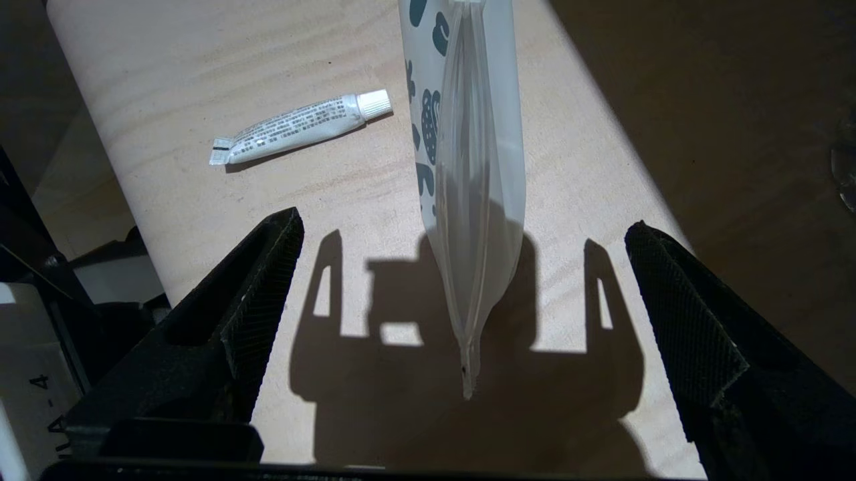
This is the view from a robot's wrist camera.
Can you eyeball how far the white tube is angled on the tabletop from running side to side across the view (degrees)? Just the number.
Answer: 15
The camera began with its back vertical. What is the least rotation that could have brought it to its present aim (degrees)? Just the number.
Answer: 83
